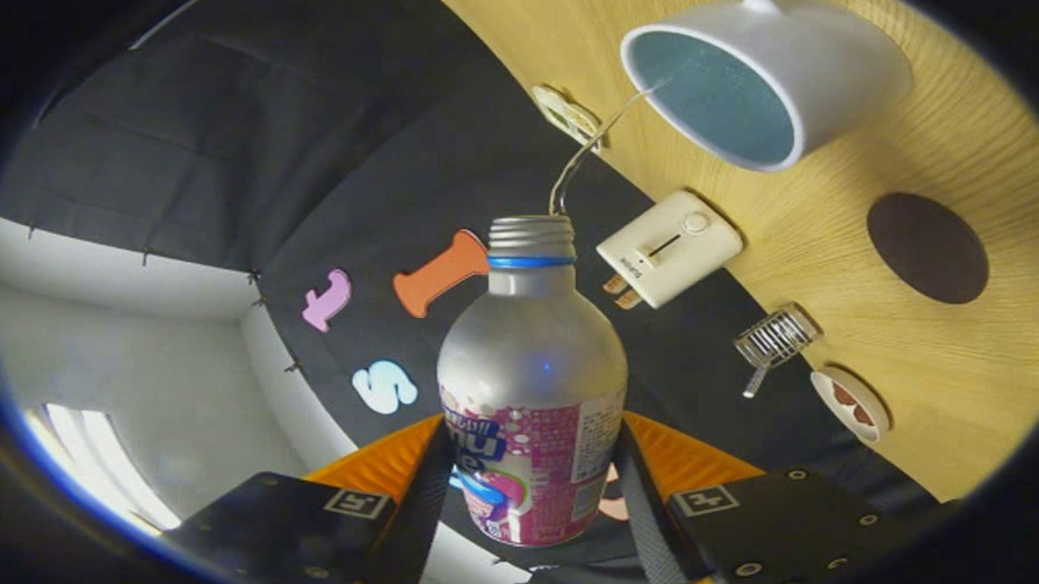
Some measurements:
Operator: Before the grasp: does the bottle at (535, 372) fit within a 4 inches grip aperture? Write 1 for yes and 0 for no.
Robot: 1
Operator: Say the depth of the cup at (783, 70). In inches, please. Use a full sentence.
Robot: From the lens, the cup at (783, 70) is about 2.4 inches away.
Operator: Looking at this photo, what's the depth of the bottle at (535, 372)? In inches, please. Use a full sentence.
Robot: From the look of it, the bottle at (535, 372) is 3.9 inches from the camera.
